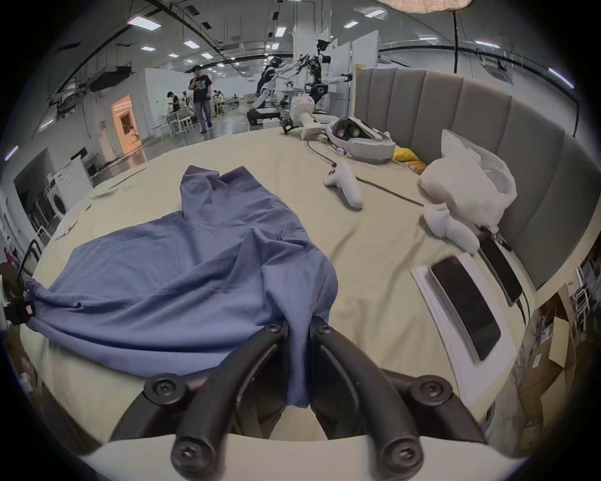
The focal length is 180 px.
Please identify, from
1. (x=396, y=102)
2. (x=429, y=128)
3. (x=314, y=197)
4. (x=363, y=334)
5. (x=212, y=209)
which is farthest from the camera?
(x=396, y=102)

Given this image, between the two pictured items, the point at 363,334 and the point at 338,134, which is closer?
the point at 363,334

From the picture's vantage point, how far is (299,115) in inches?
24.30

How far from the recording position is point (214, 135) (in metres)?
2.990

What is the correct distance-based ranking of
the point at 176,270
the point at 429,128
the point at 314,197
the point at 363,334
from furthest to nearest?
1. the point at 429,128
2. the point at 314,197
3. the point at 176,270
4. the point at 363,334

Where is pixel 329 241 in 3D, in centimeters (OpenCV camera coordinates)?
(4.0, 0.1, 24.5)

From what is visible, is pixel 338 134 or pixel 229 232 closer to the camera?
pixel 229 232

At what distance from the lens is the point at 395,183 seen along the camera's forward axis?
0.373m

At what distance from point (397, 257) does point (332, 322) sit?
0.131 m

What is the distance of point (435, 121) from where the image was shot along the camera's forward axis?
367 millimetres

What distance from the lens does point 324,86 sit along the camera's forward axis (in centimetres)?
180.8

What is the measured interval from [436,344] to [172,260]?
339mm

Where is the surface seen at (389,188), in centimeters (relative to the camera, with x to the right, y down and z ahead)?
(19.8, -11.5, 35.4)

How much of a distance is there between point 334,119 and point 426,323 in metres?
2.671

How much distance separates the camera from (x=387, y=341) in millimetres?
148

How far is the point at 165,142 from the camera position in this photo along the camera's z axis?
11.301ft

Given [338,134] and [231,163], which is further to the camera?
[338,134]

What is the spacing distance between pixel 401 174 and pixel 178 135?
599.0 centimetres

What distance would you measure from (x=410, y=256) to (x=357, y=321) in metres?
0.132

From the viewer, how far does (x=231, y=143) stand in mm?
626

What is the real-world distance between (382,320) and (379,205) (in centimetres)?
21.7

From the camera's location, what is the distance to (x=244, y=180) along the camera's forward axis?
1.098ft

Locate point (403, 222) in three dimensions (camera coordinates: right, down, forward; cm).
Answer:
(17.8, -3.2, 27.6)
